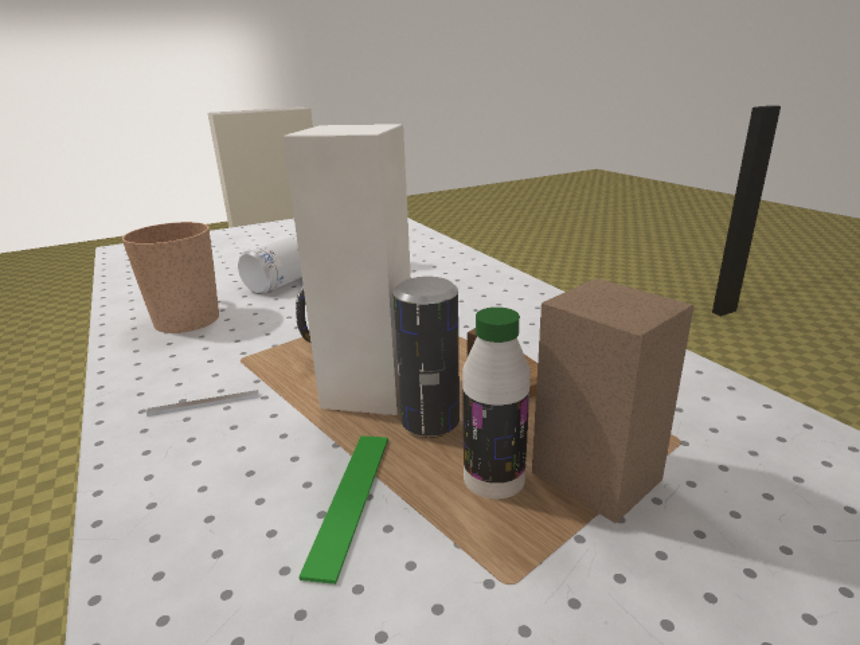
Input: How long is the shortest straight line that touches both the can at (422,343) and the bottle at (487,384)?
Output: 0.04 meters.
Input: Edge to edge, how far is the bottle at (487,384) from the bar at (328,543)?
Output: 0.07 meters.
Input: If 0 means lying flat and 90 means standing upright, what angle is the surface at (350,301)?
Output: 90°.
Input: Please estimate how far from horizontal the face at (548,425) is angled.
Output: 90°.
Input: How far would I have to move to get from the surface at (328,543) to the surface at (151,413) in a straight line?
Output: 0.26 meters.
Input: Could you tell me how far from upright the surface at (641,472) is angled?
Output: 0°.
